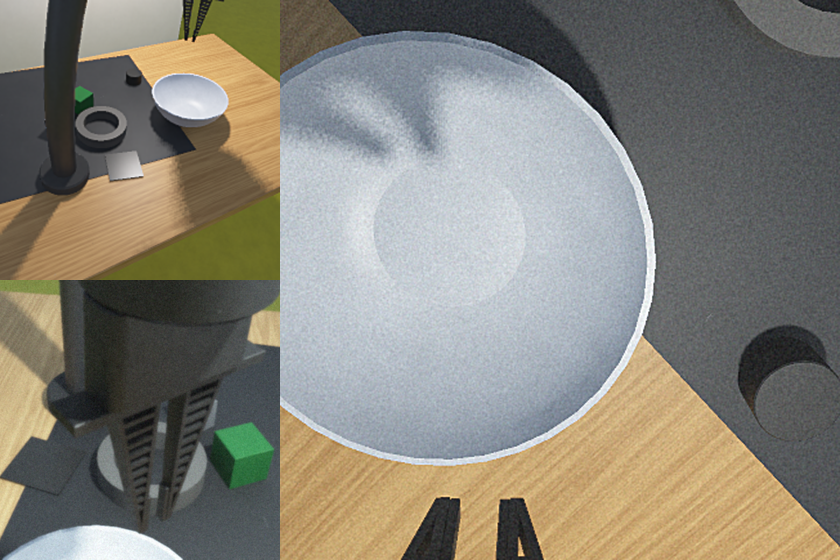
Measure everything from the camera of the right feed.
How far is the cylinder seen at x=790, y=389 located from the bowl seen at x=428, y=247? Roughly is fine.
About 177 millimeters
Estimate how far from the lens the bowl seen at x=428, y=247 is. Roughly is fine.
About 310 millimeters
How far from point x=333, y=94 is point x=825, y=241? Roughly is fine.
About 225 millimeters
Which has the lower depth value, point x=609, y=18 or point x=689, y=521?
Point x=609, y=18
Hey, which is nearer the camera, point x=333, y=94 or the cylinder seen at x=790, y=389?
Point x=333, y=94
